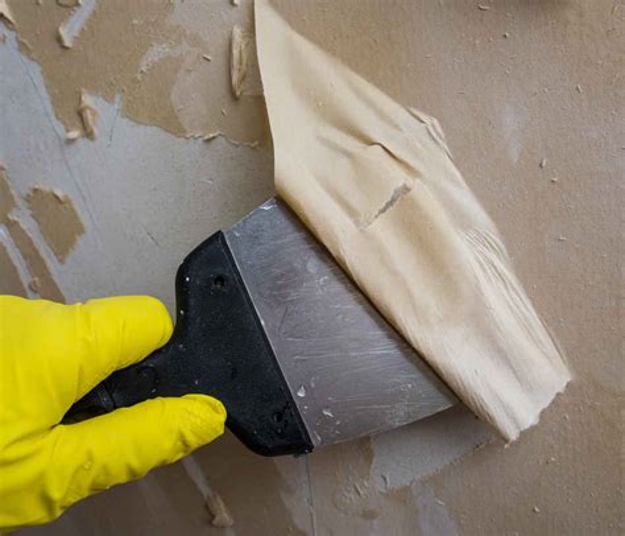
Check: the metal blade nearer than 55 cm to camera? Write 1 for yes and 0 for no.
1
Find the distance between the glove finger at pixel <128, 444> and the surface at <468, 37>. Answer in cm. Round it.
21 cm
Give the 3D distance separating the metal blade at pixel <328, 333> and the putty knife at pixel <280, 345>. Answer in cm. Round it.
2 cm
What's the length of the vector from the surface at <512, 351> to the surface at <290, 225>, in cm? Round it.
10 cm
I'd like the distance from the camera to the glove finger at pixel <128, 444>. Answer in cm. Round it.
40 cm
How far off is the surface at <468, 37> from whoever took this picture, in cm? Round it.
42 cm
